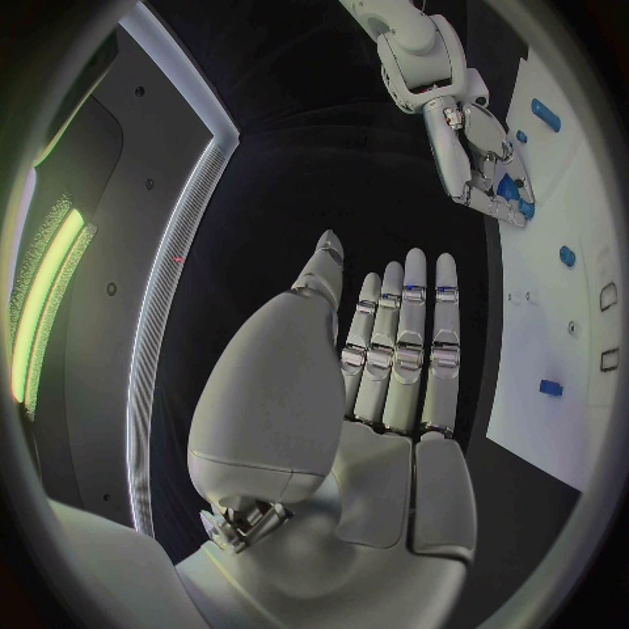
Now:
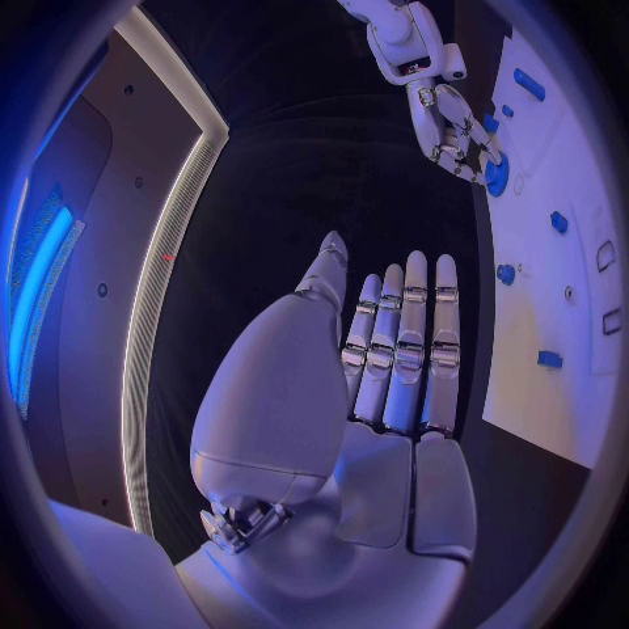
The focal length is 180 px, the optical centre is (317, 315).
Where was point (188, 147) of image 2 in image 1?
[198, 151]
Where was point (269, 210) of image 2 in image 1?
[278, 216]
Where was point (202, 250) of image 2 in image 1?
[211, 254]
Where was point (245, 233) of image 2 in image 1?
[255, 239]
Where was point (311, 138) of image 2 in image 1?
[320, 145]
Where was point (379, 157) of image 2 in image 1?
[388, 167]
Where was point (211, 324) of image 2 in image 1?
[219, 327]
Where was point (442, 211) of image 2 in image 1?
[449, 222]
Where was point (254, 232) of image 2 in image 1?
[264, 238]
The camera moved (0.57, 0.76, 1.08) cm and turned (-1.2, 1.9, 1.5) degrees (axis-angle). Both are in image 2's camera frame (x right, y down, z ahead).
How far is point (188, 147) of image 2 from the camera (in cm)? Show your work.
In image 1: (198, 151)
Lens distortion: too large to triangulate
Depth by eye ≈ 87.4 cm
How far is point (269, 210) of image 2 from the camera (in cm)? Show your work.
In image 1: (278, 216)
Lens distortion: too large to triangulate
Depth by eye ≈ 78.7 cm
